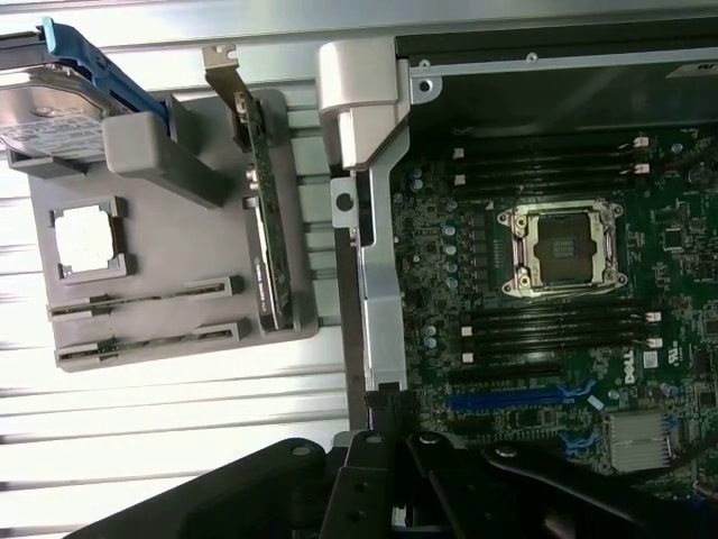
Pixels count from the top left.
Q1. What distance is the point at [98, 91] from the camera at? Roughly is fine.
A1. The camera is 24cm from the point at [98, 91].

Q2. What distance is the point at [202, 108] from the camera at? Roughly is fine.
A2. The camera is 36cm from the point at [202, 108].

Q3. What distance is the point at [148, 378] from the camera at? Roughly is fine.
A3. The camera is 37cm from the point at [148, 378].

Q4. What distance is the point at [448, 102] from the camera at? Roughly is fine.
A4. The camera is 27cm from the point at [448, 102].

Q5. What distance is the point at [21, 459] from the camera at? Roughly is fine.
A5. The camera is 37cm from the point at [21, 459].

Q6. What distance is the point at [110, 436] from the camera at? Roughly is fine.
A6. The camera is 37cm from the point at [110, 436].

